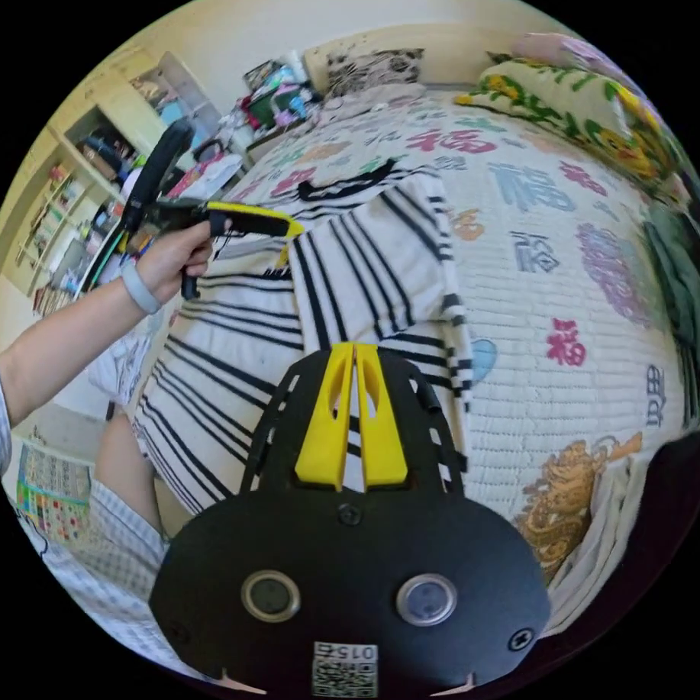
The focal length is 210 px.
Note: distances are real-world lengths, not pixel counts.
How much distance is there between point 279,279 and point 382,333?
15.0 cm

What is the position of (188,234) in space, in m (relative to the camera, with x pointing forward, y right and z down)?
(0.161, -0.163, -0.115)

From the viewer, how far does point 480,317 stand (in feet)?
0.49

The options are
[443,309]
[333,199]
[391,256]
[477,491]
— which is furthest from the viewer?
[333,199]

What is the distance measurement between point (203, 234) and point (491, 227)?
11.63 inches

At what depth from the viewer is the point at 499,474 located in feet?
0.35

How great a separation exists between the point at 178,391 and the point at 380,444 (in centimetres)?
32.4

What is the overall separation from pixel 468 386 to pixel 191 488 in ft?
1.05

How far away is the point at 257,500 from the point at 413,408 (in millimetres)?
61

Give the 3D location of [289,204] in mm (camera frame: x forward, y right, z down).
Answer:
(328, -110, -263)

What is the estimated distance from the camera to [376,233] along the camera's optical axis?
218 millimetres

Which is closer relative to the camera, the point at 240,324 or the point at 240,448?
the point at 240,448

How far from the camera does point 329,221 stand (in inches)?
10.09

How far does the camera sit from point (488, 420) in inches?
4.88

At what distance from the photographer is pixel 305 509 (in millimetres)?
45

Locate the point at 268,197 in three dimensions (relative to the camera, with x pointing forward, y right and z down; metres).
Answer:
(0.387, -0.183, -0.337)

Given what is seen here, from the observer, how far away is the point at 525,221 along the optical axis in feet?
0.53

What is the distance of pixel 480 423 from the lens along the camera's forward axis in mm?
125

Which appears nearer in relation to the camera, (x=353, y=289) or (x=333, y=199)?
(x=353, y=289)

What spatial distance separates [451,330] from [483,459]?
0.313 feet

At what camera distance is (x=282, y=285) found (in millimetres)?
239

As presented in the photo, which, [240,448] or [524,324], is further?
[240,448]

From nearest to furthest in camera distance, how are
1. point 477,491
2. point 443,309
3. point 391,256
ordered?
point 477,491
point 443,309
point 391,256
